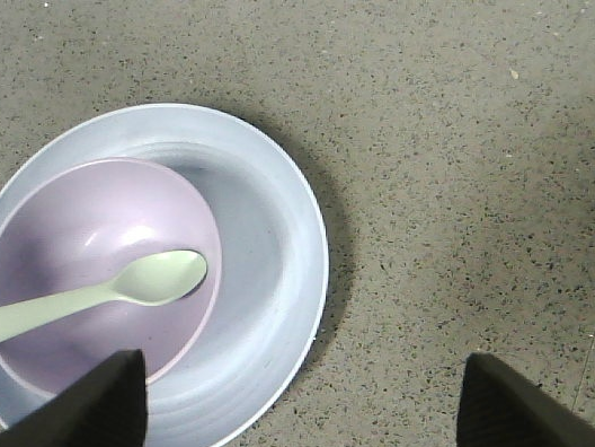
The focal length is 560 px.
What's the left-right separation from the fingertips to the small pale mint-green plastic spoon? [cm] Roughly is fine.
9 centimeters left
What advance is still needed to bring the fingertips level with the bowl at (113, 211)? [cm] Roughly is fine.
23 centimeters
Is the bowl at (113, 211) further left than the gripper is? Write 1 for yes and 0 for no.
1
What is the depth gap between the gripper fingertips and the small pale mint-green plastic spoon, along the approach direction only? [cm] Roughly is fine.
20 centimeters
